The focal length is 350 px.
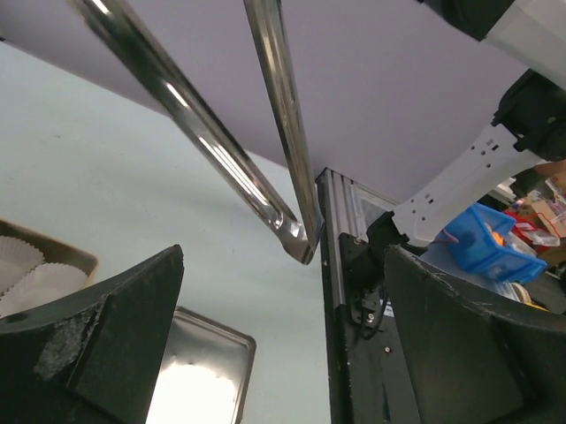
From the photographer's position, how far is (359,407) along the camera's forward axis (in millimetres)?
460

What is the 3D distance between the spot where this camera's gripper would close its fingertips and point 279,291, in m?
0.393

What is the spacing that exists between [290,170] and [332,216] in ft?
1.878

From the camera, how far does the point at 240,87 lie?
71.2cm

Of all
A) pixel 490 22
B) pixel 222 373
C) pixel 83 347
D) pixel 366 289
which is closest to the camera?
pixel 83 347

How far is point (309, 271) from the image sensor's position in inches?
23.22

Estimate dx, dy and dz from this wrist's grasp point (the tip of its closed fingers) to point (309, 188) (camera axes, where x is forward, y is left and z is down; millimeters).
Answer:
(19, -13, -30)

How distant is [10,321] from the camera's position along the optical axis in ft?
0.247

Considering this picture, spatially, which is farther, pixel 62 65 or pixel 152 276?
pixel 62 65

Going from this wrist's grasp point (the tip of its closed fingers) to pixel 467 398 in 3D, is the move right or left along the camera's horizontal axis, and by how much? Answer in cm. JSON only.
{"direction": "right", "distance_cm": 4.5}

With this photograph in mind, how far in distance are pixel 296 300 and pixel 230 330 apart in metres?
0.128

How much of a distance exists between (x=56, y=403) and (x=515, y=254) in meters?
0.916

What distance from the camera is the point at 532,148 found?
0.394m

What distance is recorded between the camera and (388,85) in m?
0.697

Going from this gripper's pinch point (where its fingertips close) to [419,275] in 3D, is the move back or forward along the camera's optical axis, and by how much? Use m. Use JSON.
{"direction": "back", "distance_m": 0.038}

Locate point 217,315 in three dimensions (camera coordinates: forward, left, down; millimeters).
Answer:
(451, 90, 132)

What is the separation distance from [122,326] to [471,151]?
0.470 m

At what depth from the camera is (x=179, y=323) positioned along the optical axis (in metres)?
0.419

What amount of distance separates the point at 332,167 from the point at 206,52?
37.8 centimetres

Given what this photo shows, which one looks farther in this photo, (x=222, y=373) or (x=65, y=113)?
(x=65, y=113)

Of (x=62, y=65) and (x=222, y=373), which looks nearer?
(x=222, y=373)

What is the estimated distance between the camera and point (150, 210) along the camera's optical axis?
510 millimetres

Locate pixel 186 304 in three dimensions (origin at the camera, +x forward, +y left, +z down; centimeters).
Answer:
(44.1, 12.8, 11.5)

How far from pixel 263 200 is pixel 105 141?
481 millimetres

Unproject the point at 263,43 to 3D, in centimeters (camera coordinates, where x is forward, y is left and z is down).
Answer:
(11.6, 0.7, -5.8)

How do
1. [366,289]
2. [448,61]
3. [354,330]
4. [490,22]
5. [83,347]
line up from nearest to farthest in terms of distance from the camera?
[83,347] → [490,22] → [354,330] → [366,289] → [448,61]

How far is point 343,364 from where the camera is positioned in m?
0.499
